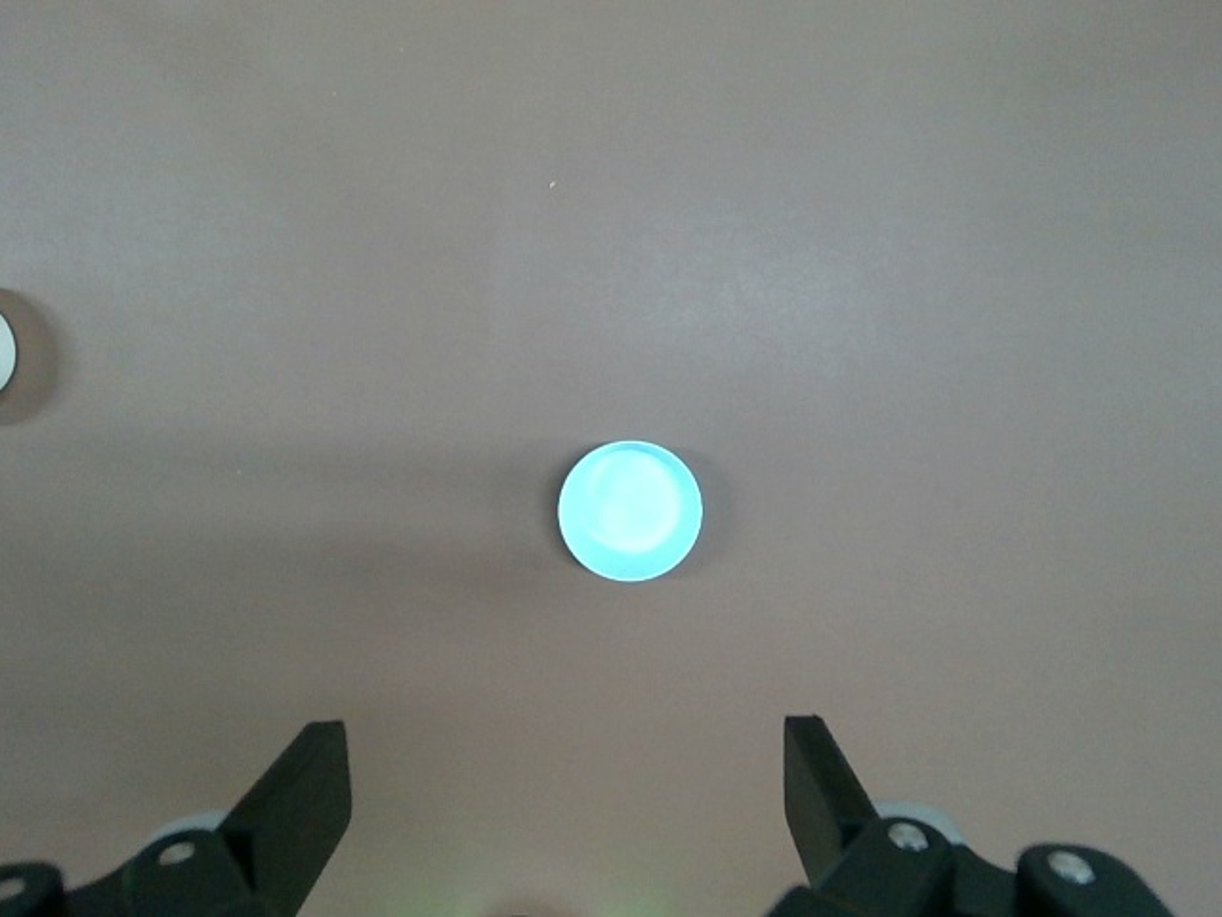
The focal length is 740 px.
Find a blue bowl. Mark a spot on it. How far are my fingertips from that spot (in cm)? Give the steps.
Where the fingertips would meet: pixel (567, 730), depth: about 16.4 cm
Blue bowl: pixel (631, 511), depth: about 65.1 cm
Ahead = object depth - fingertip depth = 65.1 - 16.4 = 48.7 cm
Right of the fingertips: about 2.4 cm
Down from the fingertips: about -1.6 cm
Straight-line distance = sqrt(ahead^2 + right^2 + down^2) = sqrt(48.7^2 + 2.4^2 + (-1.6)^2) = 48.8 cm
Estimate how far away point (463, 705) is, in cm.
68.8
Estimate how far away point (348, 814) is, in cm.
15.3
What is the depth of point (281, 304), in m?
0.641
